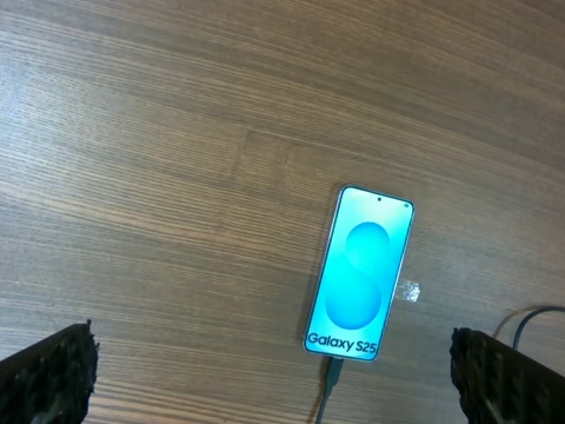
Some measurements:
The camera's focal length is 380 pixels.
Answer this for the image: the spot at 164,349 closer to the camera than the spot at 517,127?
yes
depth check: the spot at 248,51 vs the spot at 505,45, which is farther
It would be the spot at 505,45.
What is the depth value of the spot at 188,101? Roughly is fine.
The spot at 188,101 sits about 30cm away.
